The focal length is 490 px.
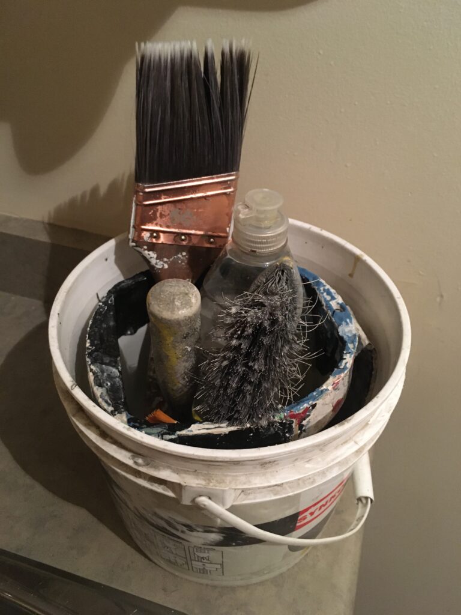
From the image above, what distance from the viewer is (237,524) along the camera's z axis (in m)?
0.35

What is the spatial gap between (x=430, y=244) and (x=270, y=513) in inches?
12.3

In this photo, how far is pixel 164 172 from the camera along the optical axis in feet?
1.29

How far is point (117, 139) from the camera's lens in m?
0.52

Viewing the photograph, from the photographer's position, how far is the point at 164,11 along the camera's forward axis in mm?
428

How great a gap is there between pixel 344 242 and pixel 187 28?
242mm

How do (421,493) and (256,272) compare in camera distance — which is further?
(421,493)

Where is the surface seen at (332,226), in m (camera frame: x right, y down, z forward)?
(0.11, -0.09, 0.53)

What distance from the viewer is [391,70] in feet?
1.34

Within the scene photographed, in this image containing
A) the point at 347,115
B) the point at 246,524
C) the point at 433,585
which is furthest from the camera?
the point at 433,585

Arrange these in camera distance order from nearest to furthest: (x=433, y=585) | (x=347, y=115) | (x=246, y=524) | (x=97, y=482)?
(x=246, y=524) < (x=347, y=115) < (x=97, y=482) < (x=433, y=585)

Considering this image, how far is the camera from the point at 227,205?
16.5 inches

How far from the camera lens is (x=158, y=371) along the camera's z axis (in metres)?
0.42

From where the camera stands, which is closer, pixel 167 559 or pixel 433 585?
pixel 167 559

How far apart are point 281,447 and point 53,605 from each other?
0.91 ft

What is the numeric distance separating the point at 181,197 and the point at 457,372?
1.33ft

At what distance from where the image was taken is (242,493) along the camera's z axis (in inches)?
13.5

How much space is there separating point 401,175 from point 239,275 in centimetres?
19

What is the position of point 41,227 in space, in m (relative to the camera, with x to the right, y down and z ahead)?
(-0.25, -0.10, 0.64)

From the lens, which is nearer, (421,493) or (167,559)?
(167,559)

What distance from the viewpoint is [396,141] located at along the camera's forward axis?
444 millimetres

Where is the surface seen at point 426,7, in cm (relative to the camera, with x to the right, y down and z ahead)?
(15, -23, 37)

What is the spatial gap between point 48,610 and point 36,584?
0.03 meters
